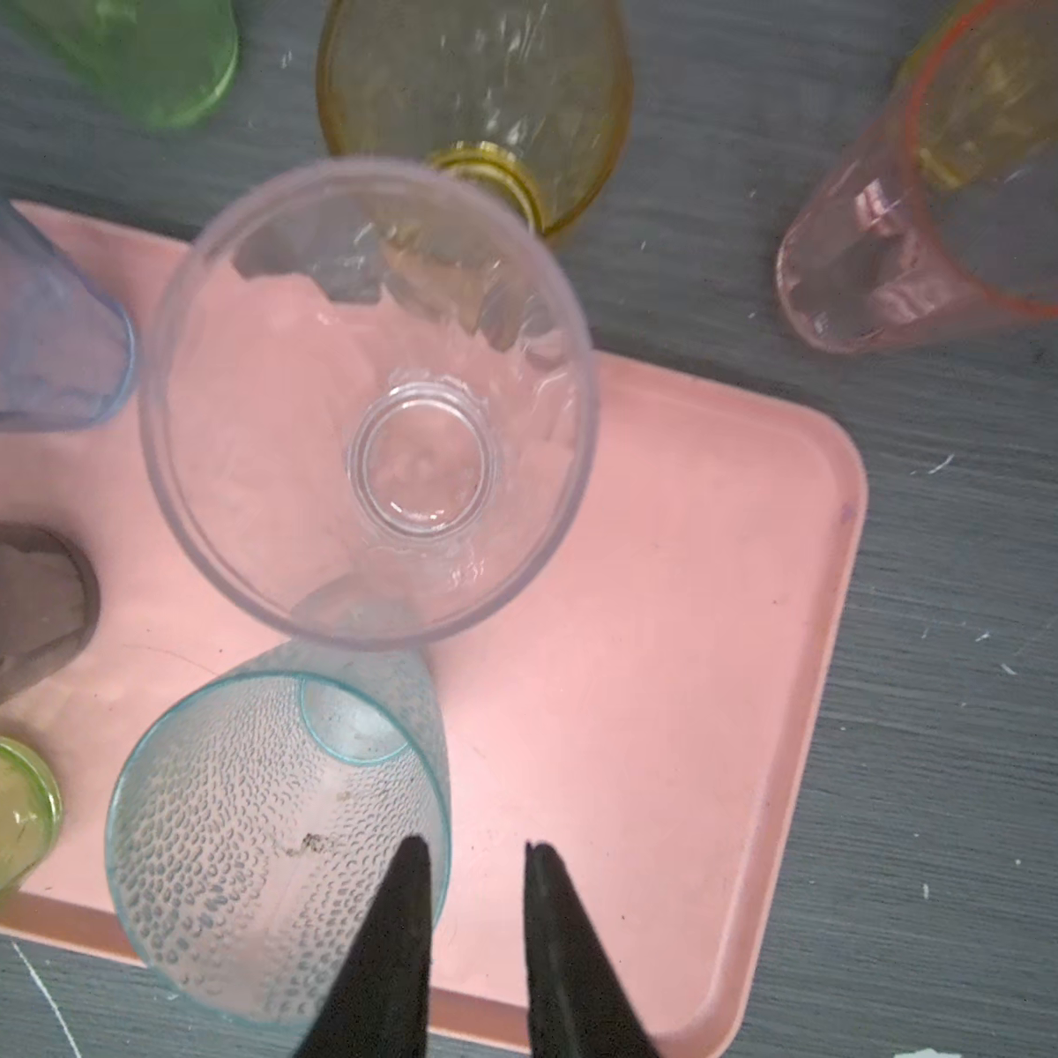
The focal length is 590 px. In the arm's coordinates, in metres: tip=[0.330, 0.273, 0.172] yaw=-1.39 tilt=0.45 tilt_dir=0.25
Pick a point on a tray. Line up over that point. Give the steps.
Tray: at (632, 692)
Where the gripper would land: (488, 655)
Offset right in the image ≈ 0.061 m
Offset up in the image ≈ -0.015 m
Image right, in the arm's axes = (cos(yaw), sin(yaw)) = (cos(-1.39), sin(-1.39)) = (0.180, -0.984)
Image up, in the arm's axes = (-sin(yaw), cos(yaw)) = (0.984, 0.180)
Move = offset right × image right + offset up × image up = 0.061 × (0.180, -0.984) + (-0.015) × (0.984, 0.180) = (-0.004, -0.063) m
Target = tip + move = (0.330, 0.273) + (-0.004, -0.063) = (0.326, 0.210) m
Distance to move = √((-0.004)² + (-0.063)²) = 0.063 m
Lined up before the move (within 0.02 m)? 0.063 ≥ 0.02, so no
